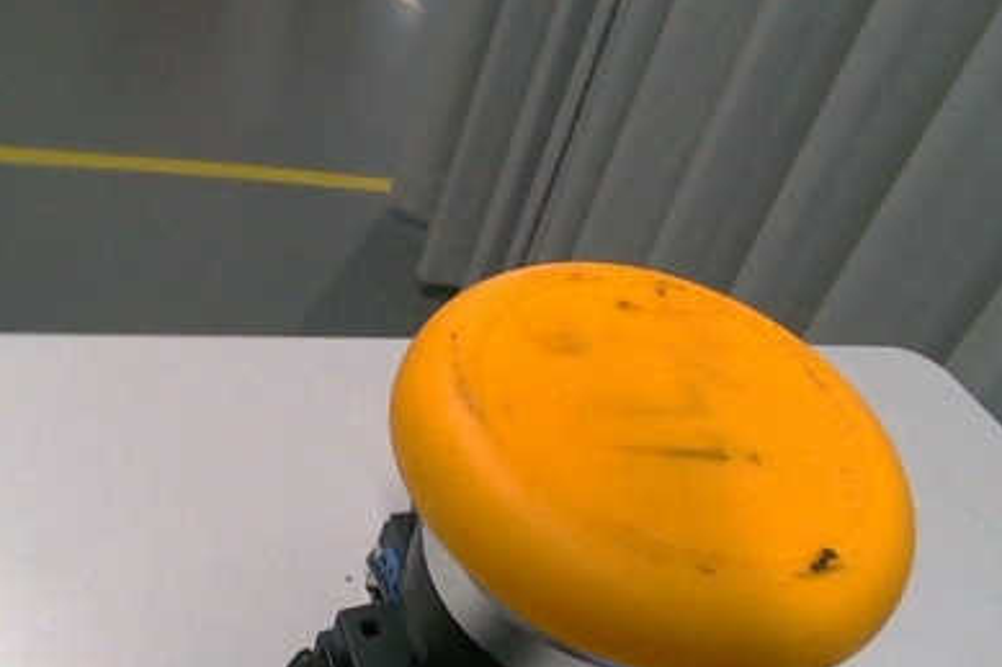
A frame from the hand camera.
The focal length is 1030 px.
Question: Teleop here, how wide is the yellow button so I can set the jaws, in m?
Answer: approximately 0.038 meters

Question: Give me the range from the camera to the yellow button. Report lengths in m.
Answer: approximately 0.069 meters

